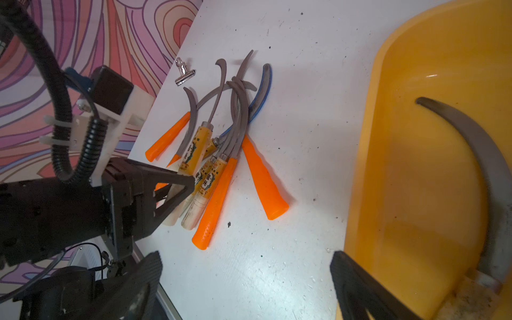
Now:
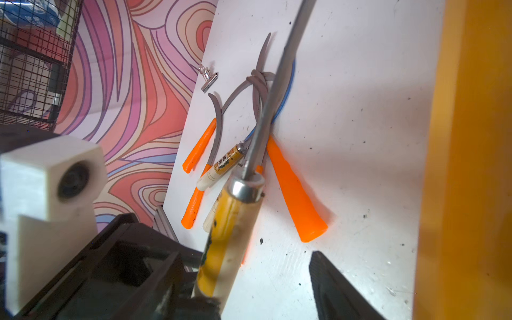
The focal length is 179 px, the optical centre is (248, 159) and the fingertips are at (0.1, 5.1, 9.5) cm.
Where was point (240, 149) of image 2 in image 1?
[216, 142]
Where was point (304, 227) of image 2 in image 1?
[270, 208]
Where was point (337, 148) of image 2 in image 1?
[299, 150]
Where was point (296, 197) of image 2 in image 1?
[265, 184]
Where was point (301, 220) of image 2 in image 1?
[268, 202]
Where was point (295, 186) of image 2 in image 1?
[264, 175]
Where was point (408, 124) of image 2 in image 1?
[346, 139]
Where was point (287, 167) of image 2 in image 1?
[259, 161]
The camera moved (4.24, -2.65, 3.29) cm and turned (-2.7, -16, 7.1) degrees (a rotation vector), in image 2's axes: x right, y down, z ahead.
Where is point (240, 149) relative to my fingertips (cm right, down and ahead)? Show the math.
Match in image 1: (216, 142)
Lens distortion: small
With the camera's turn undone = (216, 142) rotated by (2.7, 16, -7.1) degrees = (264, 135)
Shift in x = 264 - 240 = 24 px
Pixels from centre = 264 - 248 = 16 px
Depth = (focal length * move right - pixels from centre * move ahead) / shift = (179 * 4.24 - 16 * 3.29) / 24 = (758.96 - 52.64) / 24 = 706.32 / 24 = 29.4 cm
Right of the camera = (x - centre x) * depth / focal length = (240 - 248) * 29.4 / 179 = -1.3 cm
Down from the camera = (y - centre y) * depth / focal length = (149 - 159) * 29.4 / 179 = -1.6 cm
From the fingertips = (right, down, depth) - fingertips = (-1.3, -1.6, 29.4) - (0.1, 5.1, 9.5) = (-1.4, -6.7, 19.9) cm
Between the fingers? no
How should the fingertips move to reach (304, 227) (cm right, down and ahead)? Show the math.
Match in image 1: (270, 208)
Lens distortion: small
With the camera's turn undone = (270, 208) rotated by (2.7, 16, -7.1) degrees = (329, 196)
Shift in y = 196 - 227 = -31 px
Pixels from centre = 196 - 159 = 37 px
Depth = (focal length * move down - pixels from centre * move ahead) / shift = (179 * (-2.65) - 37 * 3.29) / (-31) = (-474.35 - 121.73) / (-31) = -596.08 / (-31) = 19.2 cm
Right of the camera: about 6.1 cm
Down from the camera: about 6.8 cm
From the fingertips = (right, down, depth) - fingertips = (6.1, 6.8, 19.2) - (0.1, 5.1, 9.5) = (6.0, 1.7, 9.7) cm
Between the fingers? no
